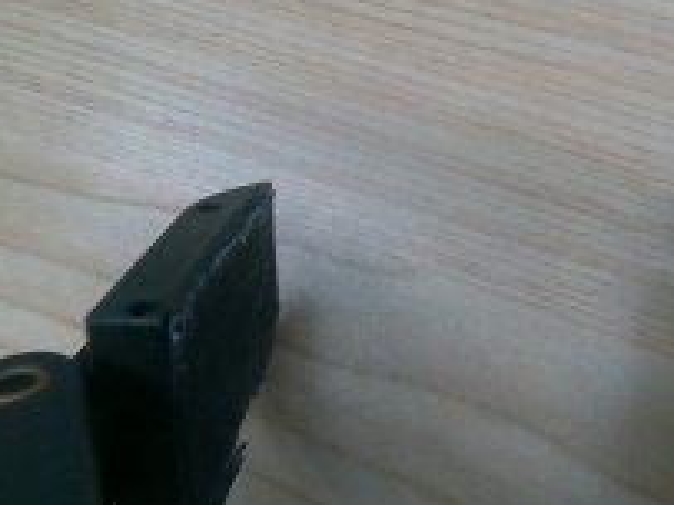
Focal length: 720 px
(1) Estimate depth: the surface at (197,393). Give it in millimeters. A rough figure will do.
Solution: The surface at (197,393) has a depth from the camera of 71 mm.
(2) Give the depth of the surface at (280,393) relative to the camera. Give it in millimeters. A rough figure will do.
Solution: In this image, the depth of the surface at (280,393) is roughly 106 mm.
(3) How far off is the surface at (572,14) from whoever took this picture (millimeters)? A rough figure will do.
Solution: The camera is separated from the surface at (572,14) by 130 mm.
(4) How much distance lies between the surface at (453,363) and the surface at (512,320), point to point (millimeters)? A rough figure will do.
Solution: Going straight from the surface at (453,363) to the surface at (512,320) covers 11 mm.
(5) How far does the surface at (572,14) sit from the surface at (280,393) (millimeters)? A rough figure will do.
Solution: As the crow flies, the surface at (280,393) to the surface at (572,14) is 87 mm.
(6) Estimate how far from the lens the surface at (642,443) is. Give it in millimeters. A rough figure will do.
Solution: From the lens, the surface at (642,443) is about 97 mm away.
(7) Give me the depth of the surface at (512,320). Give it in millimeters. A rough figure will do.
Solution: Seen from the camera, the surface at (512,320) lies at a depth of 106 mm.
